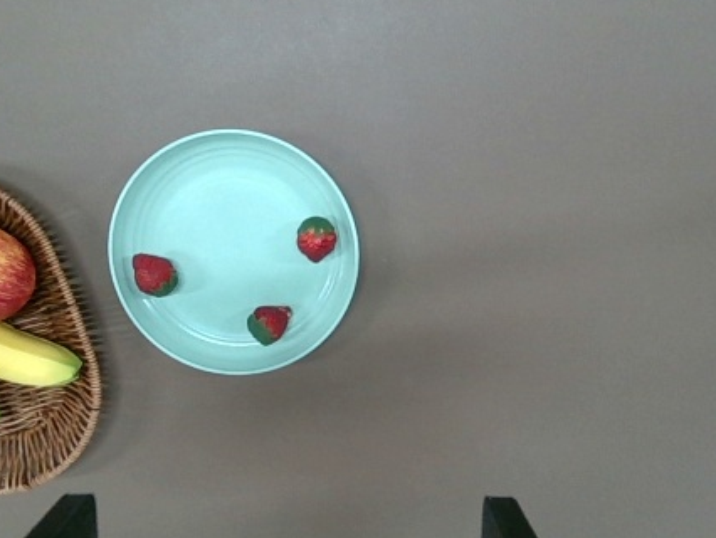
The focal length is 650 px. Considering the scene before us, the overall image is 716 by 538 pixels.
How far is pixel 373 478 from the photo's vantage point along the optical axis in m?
0.586

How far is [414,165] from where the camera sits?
527 mm

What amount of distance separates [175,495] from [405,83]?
411mm

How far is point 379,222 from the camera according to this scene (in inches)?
21.10

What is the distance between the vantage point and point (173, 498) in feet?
1.915

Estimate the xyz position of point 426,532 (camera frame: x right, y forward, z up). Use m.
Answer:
(0.062, 0.599, -0.241)

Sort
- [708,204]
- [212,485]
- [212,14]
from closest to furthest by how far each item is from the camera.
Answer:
[212,14], [708,204], [212,485]

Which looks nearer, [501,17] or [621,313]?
[501,17]

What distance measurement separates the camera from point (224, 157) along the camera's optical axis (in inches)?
20.28

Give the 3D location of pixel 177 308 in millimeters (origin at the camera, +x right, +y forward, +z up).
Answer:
(-151, 539, -33)

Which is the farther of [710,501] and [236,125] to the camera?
[710,501]

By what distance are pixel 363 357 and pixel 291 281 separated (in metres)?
0.091

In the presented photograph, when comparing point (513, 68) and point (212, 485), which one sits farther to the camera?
point (212, 485)

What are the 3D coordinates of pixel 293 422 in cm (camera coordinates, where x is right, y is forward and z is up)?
(-5.7, 57.1, -13.5)

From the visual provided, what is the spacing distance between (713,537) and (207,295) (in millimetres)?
510

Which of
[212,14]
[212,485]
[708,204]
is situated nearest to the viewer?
[212,14]

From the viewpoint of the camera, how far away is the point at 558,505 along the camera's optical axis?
59.7 cm

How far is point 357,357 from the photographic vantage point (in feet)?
1.839

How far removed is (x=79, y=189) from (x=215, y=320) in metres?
0.154

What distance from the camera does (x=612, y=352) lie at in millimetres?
567

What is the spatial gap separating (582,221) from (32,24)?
18.27 inches

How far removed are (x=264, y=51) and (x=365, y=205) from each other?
0.145 m

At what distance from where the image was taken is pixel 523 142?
1.724ft
